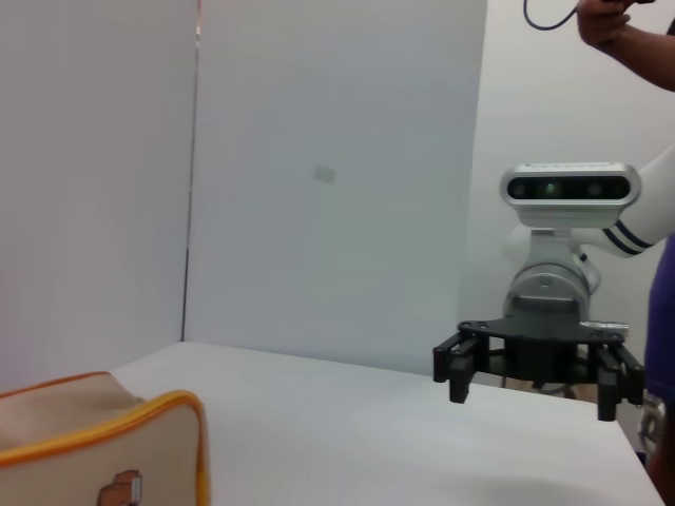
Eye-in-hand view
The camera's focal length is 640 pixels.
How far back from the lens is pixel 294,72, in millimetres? Approximately 771 mm.
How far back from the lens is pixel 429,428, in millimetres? Approximately 615 mm.
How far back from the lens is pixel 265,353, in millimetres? Approximately 827 mm.
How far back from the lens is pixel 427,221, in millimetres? Approximately 753 mm.
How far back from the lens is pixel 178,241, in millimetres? Approximately 824 mm.
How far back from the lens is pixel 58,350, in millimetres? Approximately 655 mm.
